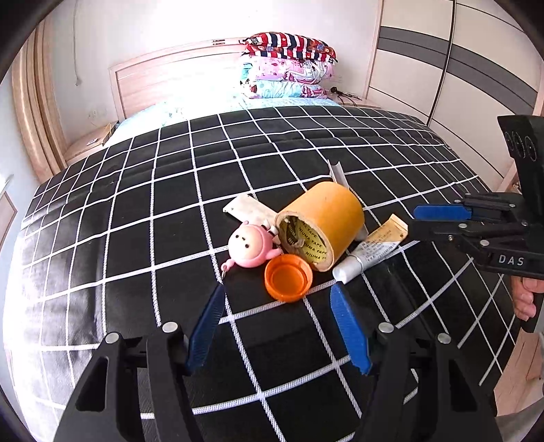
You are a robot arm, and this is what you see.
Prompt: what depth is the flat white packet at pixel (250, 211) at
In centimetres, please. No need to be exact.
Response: 17 cm from the camera.

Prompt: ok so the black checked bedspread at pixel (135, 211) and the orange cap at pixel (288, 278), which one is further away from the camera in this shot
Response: Farther: the black checked bedspread

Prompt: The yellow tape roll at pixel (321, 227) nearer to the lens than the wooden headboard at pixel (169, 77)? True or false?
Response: True

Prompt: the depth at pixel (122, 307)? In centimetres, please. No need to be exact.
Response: It's 11 cm away.

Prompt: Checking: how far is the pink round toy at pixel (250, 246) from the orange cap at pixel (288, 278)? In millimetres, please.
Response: Around 31 mm, point to point.

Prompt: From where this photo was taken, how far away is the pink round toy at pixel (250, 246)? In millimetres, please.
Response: Looks like 129 mm.

